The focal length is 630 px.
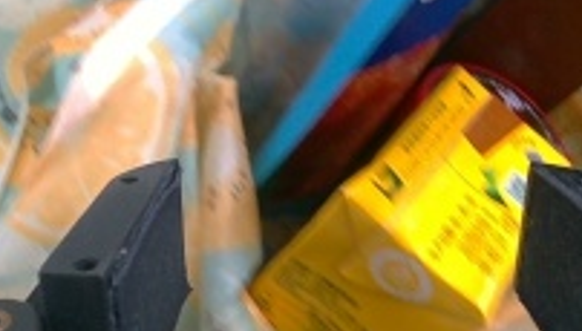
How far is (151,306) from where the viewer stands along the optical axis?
8.8 centimetres

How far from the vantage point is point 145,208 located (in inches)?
3.53

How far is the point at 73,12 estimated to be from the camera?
0.735ft

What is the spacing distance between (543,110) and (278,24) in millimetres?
123

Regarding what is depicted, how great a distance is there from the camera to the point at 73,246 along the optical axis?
80 mm

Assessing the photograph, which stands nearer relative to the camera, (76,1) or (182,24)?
(182,24)

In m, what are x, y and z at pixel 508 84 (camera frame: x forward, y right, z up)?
(0.233, 0.081, 0.030)

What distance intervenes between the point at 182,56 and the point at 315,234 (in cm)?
5.3

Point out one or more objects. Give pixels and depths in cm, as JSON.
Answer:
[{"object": "yellow box", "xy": [401, 243], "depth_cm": 12.7}]

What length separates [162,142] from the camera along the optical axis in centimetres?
14.2

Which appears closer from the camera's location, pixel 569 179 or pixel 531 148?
pixel 569 179

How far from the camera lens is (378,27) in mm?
131

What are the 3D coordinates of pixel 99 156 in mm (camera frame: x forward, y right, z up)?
(140, -43, 2)

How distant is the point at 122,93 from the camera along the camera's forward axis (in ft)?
0.463

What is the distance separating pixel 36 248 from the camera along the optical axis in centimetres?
14.1

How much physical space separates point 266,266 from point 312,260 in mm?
20

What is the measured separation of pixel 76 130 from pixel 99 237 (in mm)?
68

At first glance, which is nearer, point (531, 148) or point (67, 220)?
point (67, 220)
